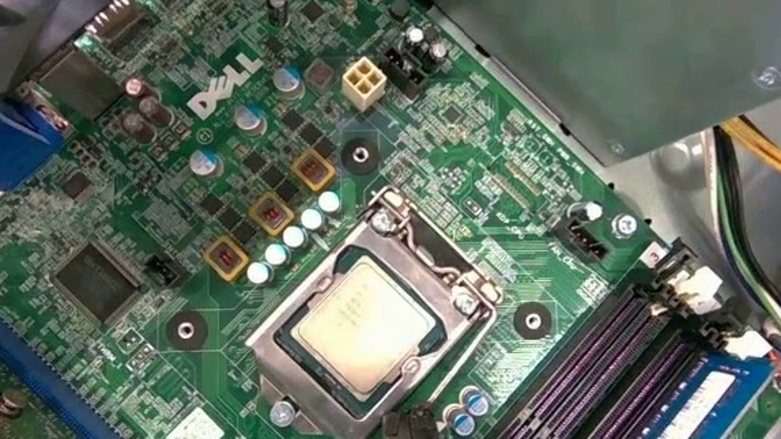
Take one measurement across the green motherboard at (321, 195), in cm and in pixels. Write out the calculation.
Physical size ≈ 15.9 cm
Edges: (112, 426), (459, 45)
Apparent size = √((459 − 112)² + (426 − 45)²) = 515 px
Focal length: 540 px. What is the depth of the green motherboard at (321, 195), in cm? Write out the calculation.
Distance = focal length × physical size / apparent size = 540 × 15.9 / 515 = 16.7 cm
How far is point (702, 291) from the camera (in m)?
0.155
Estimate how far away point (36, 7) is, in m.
0.114
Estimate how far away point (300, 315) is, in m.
0.159
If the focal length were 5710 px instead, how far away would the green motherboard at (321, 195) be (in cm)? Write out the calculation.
Distance = focal length × physical size / apparent size = 5710 × 15.9 / 515 = 176.3 cm
